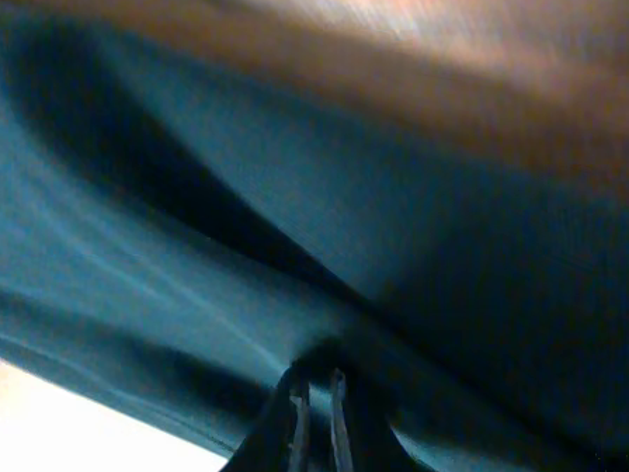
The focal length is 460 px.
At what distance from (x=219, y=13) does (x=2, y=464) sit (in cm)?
24.7

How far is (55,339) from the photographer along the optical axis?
171 mm

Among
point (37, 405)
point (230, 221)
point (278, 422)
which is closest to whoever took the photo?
point (278, 422)

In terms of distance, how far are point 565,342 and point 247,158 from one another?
82 millimetres

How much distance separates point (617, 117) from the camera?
0.268ft

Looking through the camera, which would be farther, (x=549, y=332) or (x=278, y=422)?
(x=549, y=332)

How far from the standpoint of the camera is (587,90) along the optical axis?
0.271 ft

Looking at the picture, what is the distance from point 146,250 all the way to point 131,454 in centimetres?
10.1

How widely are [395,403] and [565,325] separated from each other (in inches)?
1.68

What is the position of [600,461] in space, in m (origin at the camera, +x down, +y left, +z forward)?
(0.051, -0.065, 0.102)

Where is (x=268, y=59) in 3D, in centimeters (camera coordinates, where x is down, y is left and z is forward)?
(-4.0, 1.0, 10.4)

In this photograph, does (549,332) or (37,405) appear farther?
(37,405)

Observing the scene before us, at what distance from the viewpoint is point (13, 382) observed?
0.20m

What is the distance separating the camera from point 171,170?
12.1cm

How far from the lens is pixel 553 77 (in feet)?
0.28

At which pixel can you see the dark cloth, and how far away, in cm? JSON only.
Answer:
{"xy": [156, 195], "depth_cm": 12.6}

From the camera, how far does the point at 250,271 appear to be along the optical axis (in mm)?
118

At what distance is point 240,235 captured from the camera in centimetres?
11.9
